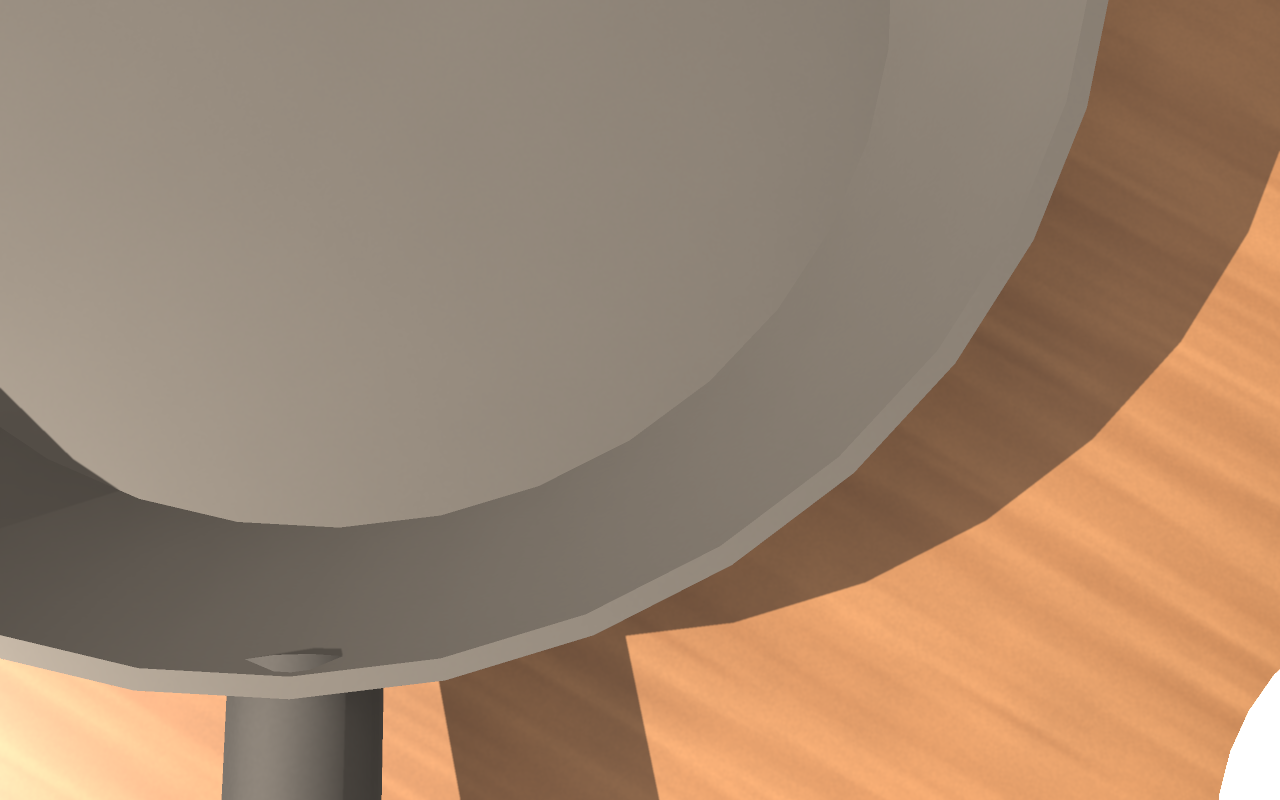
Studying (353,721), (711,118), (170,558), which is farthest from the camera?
(711,118)

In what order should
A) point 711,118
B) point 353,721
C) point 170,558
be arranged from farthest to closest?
point 711,118
point 170,558
point 353,721

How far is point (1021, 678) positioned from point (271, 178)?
146 millimetres

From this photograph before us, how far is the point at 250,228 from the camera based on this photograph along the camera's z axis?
295 millimetres

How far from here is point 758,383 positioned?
0.279m

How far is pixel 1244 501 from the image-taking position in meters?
0.291

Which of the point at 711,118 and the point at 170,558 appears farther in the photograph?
the point at 711,118

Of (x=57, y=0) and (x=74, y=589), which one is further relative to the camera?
(x=57, y=0)

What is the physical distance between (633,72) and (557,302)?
41 mm

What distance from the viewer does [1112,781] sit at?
0.284m

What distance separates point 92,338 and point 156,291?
13 millimetres

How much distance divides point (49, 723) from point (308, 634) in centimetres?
6.0

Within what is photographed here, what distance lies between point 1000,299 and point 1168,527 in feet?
0.150

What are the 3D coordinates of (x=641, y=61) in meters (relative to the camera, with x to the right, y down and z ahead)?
(0.000, -0.056, 0.299)

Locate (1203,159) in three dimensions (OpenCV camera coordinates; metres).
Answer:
(0.094, -0.040, 0.301)

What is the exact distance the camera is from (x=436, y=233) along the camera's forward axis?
295 millimetres

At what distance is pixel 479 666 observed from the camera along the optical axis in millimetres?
243

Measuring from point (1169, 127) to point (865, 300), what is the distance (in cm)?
6.9

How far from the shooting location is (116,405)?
0.290 m

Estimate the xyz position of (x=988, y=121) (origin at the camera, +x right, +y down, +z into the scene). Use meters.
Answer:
(0.052, -0.042, 0.270)

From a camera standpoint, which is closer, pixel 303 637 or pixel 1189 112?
pixel 303 637

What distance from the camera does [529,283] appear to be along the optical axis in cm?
29.3

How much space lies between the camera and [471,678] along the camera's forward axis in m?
0.287
